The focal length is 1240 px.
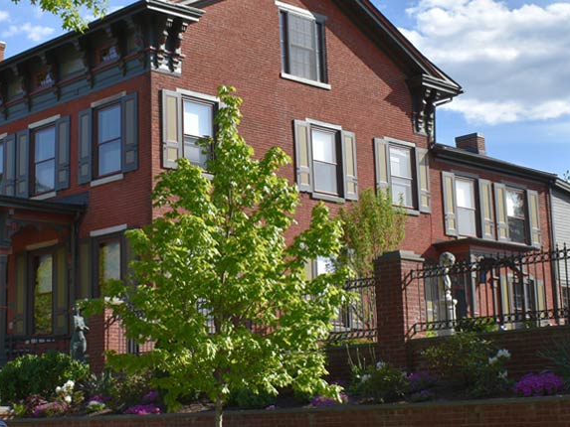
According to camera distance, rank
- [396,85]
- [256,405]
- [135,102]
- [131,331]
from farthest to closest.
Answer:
1. [396,85]
2. [135,102]
3. [256,405]
4. [131,331]

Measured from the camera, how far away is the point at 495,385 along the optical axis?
1499cm

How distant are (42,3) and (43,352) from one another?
10258mm

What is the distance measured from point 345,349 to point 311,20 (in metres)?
13.1

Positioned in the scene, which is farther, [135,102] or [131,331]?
[135,102]

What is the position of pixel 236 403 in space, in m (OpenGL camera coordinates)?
(-0.69, -2.68, -17.46)

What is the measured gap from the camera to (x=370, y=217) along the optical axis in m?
24.9

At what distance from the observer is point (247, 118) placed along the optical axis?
26.4 m

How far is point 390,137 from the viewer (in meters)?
29.7

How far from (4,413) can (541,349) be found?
9078mm

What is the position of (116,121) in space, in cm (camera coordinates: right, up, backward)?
(-353, 193, -2588)

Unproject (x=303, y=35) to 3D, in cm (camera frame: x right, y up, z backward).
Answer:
(43, 412, -2871)

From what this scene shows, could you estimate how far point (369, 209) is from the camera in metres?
25.1

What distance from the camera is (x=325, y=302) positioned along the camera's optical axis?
13.7m

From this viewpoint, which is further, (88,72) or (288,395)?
(88,72)

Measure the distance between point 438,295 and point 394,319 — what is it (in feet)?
11.1

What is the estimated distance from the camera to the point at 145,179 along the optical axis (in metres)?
24.8

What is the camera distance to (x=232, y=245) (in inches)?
529

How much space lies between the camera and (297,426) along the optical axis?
53.2 ft

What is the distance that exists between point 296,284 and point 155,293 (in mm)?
1553

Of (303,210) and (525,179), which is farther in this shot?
(525,179)

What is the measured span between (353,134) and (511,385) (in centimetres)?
1431

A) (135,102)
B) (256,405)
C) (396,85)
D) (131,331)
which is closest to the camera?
(131,331)
